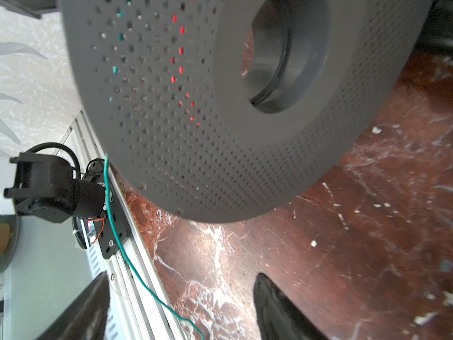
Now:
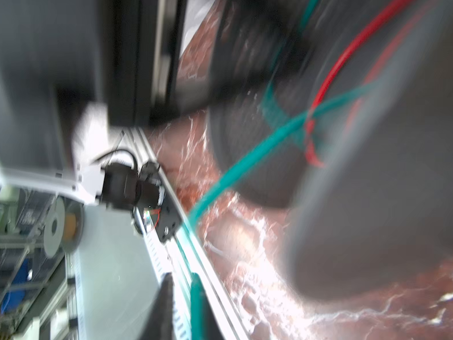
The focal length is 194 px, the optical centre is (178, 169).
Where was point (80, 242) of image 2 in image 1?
[12, 258]
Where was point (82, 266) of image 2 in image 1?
[13, 287]
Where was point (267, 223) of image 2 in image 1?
[223, 233]
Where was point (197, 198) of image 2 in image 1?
[148, 204]
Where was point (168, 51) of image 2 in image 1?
moved
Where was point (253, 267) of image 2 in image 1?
[207, 287]
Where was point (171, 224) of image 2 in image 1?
[118, 234]
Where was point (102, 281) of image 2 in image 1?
[35, 305]
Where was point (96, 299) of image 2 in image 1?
[26, 329]
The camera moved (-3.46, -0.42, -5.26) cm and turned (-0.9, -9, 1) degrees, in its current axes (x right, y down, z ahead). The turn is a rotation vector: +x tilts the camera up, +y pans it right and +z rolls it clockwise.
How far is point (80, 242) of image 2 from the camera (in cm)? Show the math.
Same point in image 1: (12, 258)
Lens distortion: small, but non-square pixels can throw off triangulation
Estimated depth ≈ 70.4 cm
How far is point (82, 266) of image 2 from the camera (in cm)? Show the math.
Same point in image 1: (13, 287)
Lens distortion: small, but non-square pixels can throw off triangulation
Estimated depth ≈ 65.1 cm
